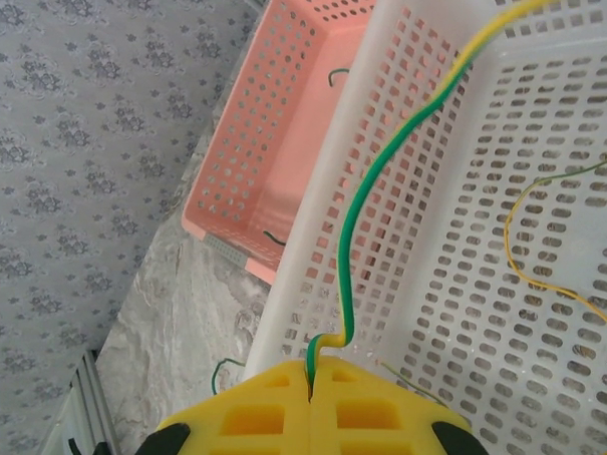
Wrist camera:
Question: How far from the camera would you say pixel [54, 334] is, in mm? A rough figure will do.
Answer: 694 millimeters

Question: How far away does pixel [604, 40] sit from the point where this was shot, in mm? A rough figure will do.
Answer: 247 millimeters

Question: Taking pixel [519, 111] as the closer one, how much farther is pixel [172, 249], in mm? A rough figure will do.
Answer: 328 millimeters

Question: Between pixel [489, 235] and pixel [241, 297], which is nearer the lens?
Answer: pixel [489, 235]

